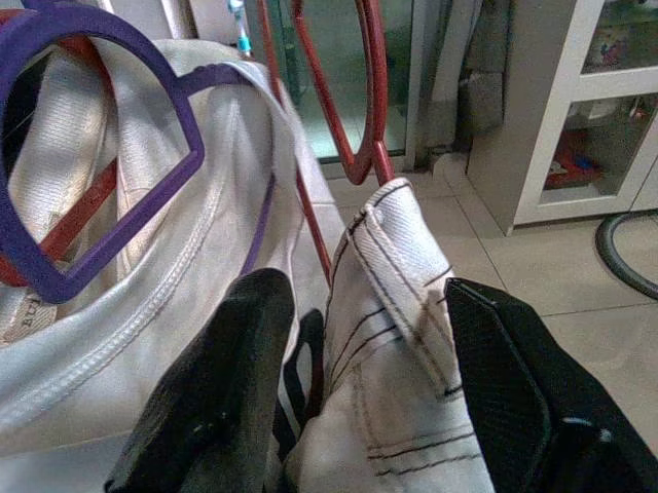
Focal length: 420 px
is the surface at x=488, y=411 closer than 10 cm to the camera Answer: yes
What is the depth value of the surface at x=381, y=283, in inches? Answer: 4.2
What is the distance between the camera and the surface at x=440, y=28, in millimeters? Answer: 1119
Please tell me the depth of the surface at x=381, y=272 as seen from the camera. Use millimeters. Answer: 107
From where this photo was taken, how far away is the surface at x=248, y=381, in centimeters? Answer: 6.6
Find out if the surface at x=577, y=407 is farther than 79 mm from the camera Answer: no
